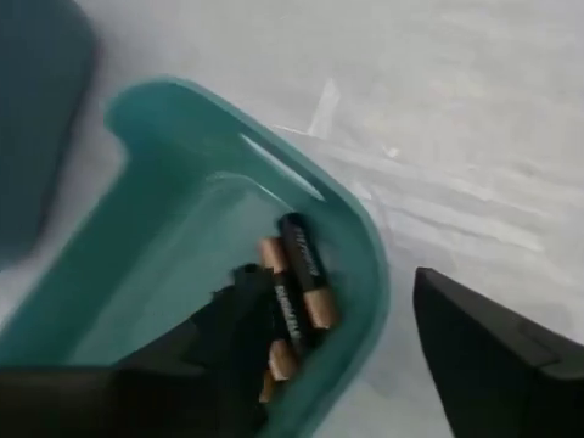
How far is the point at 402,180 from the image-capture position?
15.9 centimetres

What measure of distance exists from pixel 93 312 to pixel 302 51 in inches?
5.70

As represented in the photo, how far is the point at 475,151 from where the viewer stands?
152mm

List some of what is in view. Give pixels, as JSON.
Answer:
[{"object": "green tray", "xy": [228, 122]}]

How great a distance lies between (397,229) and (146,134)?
0.099 metres

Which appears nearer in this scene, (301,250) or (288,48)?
(301,250)

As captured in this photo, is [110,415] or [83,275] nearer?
[110,415]

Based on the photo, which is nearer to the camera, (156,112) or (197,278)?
(156,112)

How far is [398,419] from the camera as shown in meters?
0.146

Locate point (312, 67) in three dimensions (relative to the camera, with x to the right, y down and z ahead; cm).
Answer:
(0.9, -6.7, 17.7)

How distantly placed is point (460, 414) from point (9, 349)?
15.5 cm

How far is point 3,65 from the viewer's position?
157 millimetres

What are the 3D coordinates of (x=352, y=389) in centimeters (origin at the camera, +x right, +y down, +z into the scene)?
(2.3, 6.6, 15.2)

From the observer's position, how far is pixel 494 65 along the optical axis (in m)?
0.155

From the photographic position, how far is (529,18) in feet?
0.503

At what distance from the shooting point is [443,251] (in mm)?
150

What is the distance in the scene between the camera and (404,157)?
16.0 cm

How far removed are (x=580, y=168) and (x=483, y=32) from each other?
0.066 metres
